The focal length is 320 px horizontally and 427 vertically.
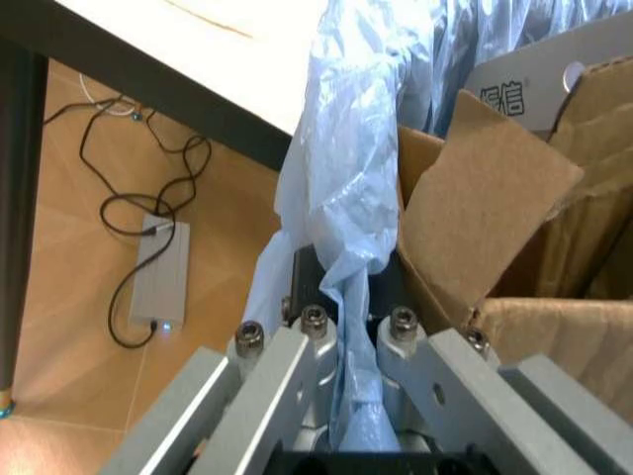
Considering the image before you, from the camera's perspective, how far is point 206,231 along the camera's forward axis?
1.108 meters

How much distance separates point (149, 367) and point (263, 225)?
559 millimetres

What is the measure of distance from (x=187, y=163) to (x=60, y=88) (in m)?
0.434

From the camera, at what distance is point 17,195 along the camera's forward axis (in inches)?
14.90

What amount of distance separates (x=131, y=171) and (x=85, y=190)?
0.143 m

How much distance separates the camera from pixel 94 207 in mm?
947

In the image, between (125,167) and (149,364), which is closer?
(149,364)

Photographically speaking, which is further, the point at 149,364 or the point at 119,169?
the point at 119,169

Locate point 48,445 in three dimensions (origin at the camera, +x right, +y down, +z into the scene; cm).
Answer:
(-56.3, 33.0, 67.4)

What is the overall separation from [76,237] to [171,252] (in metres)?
0.248

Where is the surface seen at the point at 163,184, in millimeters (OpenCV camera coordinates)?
(-517, -141, 1102)

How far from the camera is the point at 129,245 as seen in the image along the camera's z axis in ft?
3.109

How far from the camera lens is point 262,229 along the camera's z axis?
1.235 metres

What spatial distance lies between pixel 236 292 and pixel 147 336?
28.7cm

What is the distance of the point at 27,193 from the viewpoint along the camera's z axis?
0.385 metres

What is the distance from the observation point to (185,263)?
0.969 metres

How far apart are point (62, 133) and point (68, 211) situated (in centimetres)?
23.3

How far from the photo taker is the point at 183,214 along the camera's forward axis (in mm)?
1092

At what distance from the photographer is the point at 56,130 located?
0.996m

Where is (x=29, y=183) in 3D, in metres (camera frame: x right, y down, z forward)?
(-0.341, -0.050, 0.380)

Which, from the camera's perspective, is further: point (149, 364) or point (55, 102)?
point (55, 102)
